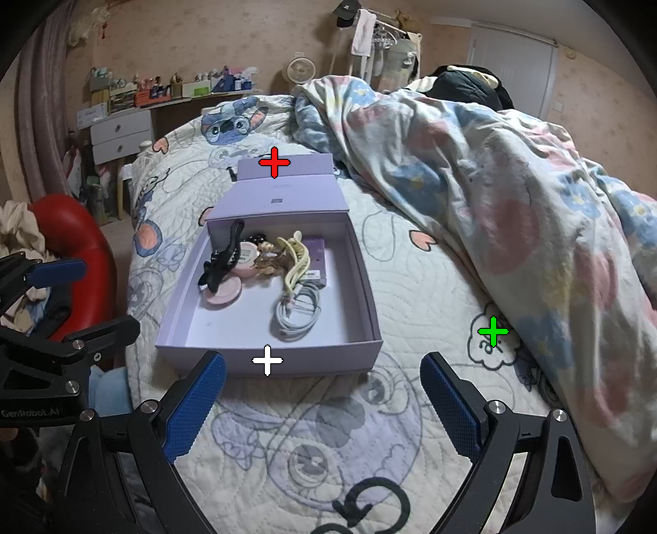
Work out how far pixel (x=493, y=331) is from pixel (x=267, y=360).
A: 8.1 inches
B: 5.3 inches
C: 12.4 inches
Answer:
C
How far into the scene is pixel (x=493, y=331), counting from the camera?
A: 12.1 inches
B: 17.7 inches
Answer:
A
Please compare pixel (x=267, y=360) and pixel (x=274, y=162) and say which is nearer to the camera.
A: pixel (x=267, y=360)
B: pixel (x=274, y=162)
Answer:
A
